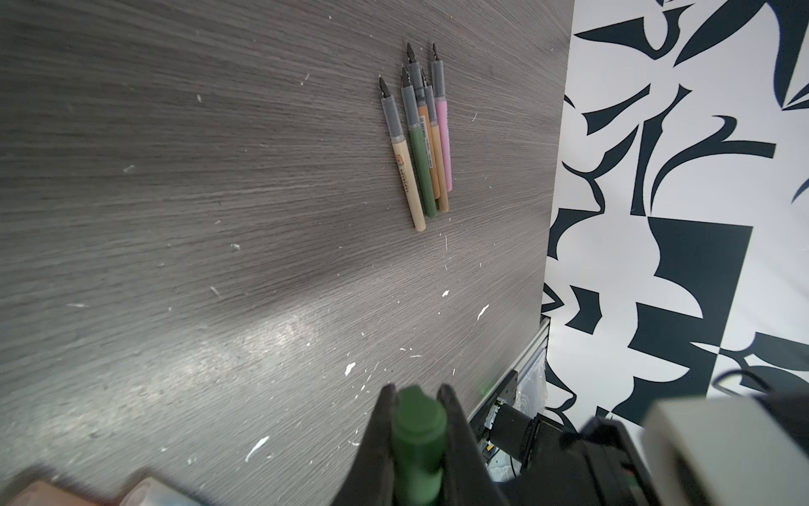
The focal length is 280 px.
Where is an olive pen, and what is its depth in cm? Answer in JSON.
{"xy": [408, 95], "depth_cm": 23.1}
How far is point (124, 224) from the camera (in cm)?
12.4
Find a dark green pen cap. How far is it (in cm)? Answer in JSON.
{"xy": [419, 415], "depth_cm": 6.4}
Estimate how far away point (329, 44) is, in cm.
18.1
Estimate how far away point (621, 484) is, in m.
0.12
